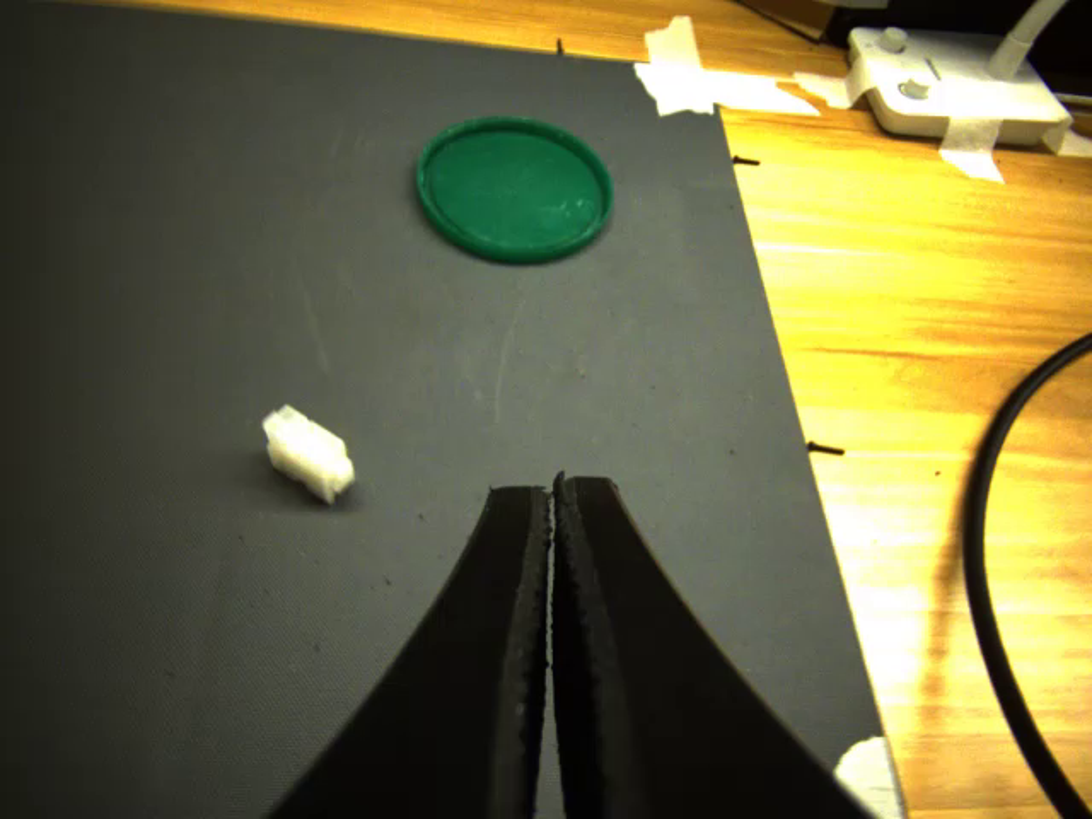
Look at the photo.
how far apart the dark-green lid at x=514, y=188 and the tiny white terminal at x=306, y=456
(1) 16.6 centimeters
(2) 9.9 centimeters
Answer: 1
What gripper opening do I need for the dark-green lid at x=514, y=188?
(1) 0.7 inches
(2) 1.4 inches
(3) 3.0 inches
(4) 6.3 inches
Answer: 3
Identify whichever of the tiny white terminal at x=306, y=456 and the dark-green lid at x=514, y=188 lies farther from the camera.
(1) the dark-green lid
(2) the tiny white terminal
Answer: 1
